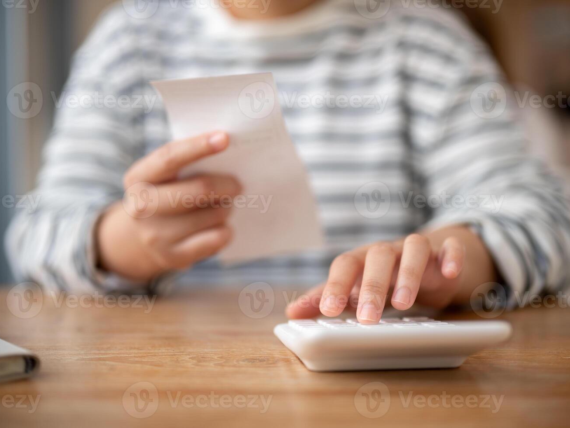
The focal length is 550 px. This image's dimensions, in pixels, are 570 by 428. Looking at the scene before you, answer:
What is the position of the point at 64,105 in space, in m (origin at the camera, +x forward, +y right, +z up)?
(1.12, -0.45, 0.22)

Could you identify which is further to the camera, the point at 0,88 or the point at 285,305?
the point at 0,88

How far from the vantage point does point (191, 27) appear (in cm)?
120

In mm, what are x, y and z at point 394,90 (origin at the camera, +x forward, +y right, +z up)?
(1099, 218, 247)

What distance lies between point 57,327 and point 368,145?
73cm

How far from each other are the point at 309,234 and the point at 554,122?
2.54 metres

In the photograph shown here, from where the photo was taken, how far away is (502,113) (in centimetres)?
98

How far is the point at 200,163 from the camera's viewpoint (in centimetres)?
65

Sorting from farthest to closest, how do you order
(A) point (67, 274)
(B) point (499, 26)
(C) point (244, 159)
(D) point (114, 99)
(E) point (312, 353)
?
(B) point (499, 26) > (D) point (114, 99) > (A) point (67, 274) > (C) point (244, 159) > (E) point (312, 353)

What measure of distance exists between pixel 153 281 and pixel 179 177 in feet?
0.72

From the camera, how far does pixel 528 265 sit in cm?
70

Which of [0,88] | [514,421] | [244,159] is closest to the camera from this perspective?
[514,421]

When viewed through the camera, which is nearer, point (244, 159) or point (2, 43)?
point (244, 159)

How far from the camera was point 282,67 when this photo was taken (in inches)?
45.4

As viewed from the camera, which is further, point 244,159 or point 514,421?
point 244,159

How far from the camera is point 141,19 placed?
1208mm

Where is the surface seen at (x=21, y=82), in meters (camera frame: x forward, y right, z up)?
(1.95, -0.93, 0.46)

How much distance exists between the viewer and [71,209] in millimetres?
883

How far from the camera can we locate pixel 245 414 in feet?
1.03

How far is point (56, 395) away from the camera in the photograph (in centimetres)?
34

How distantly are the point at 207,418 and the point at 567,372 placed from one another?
0.87 ft

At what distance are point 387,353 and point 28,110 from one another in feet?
6.47

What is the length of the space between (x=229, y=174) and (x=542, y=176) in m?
0.53
